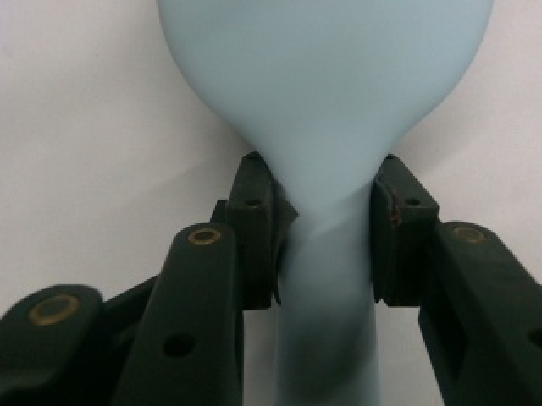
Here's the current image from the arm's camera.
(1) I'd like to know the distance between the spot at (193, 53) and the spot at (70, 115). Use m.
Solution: approx 0.061 m
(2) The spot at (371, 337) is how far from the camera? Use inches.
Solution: It's roughly 3.4 in from the lens.
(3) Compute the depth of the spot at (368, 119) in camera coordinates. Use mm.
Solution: Close to 75 mm.
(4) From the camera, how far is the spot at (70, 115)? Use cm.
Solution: Approximately 11.5 cm.
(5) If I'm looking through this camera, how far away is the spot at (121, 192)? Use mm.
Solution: 114 mm or so.
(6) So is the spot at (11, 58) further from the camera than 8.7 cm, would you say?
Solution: yep
